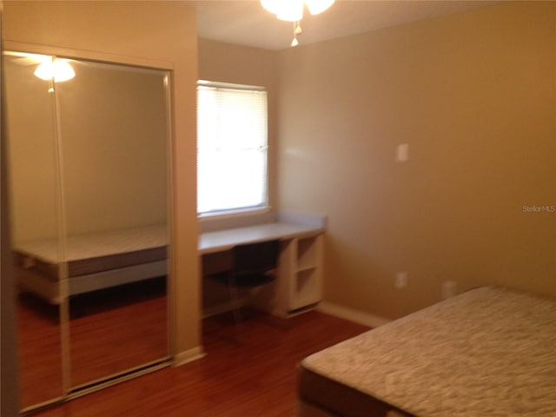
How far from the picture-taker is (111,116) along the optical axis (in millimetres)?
3070

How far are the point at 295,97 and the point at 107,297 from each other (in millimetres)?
2447

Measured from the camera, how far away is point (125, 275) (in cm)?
322

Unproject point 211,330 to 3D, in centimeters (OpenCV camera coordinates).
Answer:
(-55, 102, 391)

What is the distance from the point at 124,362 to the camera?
10.4 ft

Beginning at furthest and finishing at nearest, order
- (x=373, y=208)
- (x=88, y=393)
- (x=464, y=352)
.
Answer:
1. (x=373, y=208)
2. (x=88, y=393)
3. (x=464, y=352)

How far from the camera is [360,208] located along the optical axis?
400 cm

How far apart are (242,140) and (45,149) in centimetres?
194

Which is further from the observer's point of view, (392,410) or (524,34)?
(524,34)

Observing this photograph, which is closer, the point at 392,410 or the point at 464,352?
the point at 392,410

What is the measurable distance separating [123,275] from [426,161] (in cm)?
236

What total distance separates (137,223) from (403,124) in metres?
2.13

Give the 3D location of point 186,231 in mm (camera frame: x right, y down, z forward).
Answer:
(-637, 160, 3258)

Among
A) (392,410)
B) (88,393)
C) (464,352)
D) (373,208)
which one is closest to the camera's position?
(392,410)

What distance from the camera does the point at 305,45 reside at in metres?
4.25

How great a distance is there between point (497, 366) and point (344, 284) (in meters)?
2.11

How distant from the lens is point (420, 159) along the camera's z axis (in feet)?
11.8

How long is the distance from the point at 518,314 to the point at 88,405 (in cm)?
258

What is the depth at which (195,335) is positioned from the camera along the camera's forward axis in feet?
11.2

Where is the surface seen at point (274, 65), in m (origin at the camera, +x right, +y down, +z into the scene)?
(-0.04, -1.38, 4.52)

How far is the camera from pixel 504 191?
10.4ft

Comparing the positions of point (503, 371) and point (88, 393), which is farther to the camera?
point (88, 393)

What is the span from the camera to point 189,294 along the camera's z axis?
3.33 m
